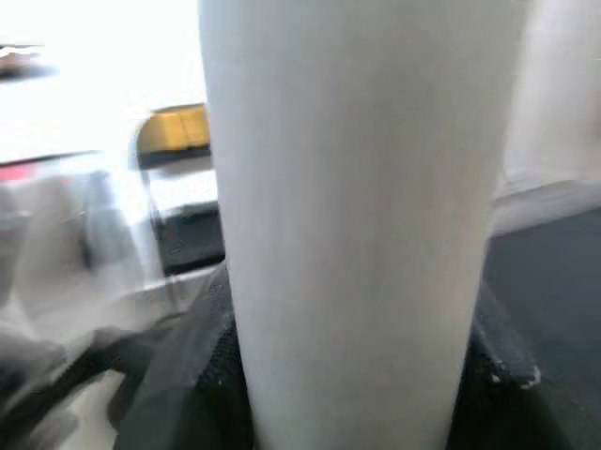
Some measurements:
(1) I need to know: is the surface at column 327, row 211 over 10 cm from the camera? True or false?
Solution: False
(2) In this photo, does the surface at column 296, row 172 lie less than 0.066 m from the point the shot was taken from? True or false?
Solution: True
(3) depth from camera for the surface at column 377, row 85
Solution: Looks like 4.6 cm.
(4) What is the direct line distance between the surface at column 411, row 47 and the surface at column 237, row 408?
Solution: Close to 5.8 cm.
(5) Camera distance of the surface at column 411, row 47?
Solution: It's roughly 4.4 cm from the lens.
